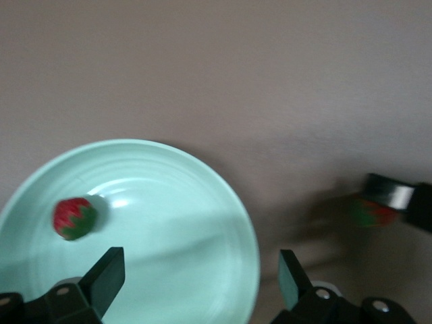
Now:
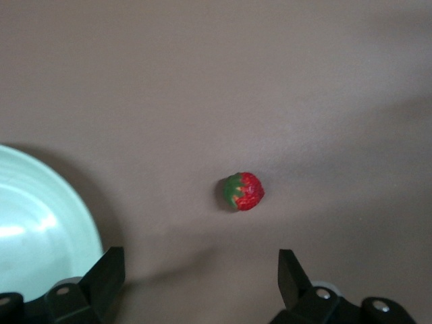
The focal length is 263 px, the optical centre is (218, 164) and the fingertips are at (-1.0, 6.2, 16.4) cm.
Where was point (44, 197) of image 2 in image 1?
[198, 191]
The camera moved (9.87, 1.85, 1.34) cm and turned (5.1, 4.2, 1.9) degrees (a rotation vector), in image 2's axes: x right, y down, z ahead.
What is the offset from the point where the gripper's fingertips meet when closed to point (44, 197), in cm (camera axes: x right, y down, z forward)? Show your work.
Match in image 1: (198, 191)
Lens distortion: small
Corrected for the turn = (198, 191) rotated by (-5.1, -4.2, -1.9) degrees = (179, 216)
Disparity in x = 179 − 44 = 135 px
Pixels from centre = 179 − 218 = -39 px
Depth = (focal length × move right − pixels from centre × move ahead) ÷ disparity = (263 × 9.87 − (-39) × 1.34) ÷ 135 = (2595.81 − (-52.26)) ÷ 135 = 2648.07 ÷ 135 = 19.6 cm
Right of the camera = (x − centre x) × depth ÷ focal length = (44 − 218) × 19.6 ÷ 263 = -13.0 cm
Down from the camera = (y − centre y) × depth ÷ focal length = (197 − 164) × 19.6 ÷ 263 = 2.5 cm
Offset = (right, down, depth) − fingertips = (-13.0, 2.5, 19.6) − (-1.0, 6.2, 16.4) = (-12.0, -3.7, 3.2) cm
Would the fingertips close on that exact spot? no
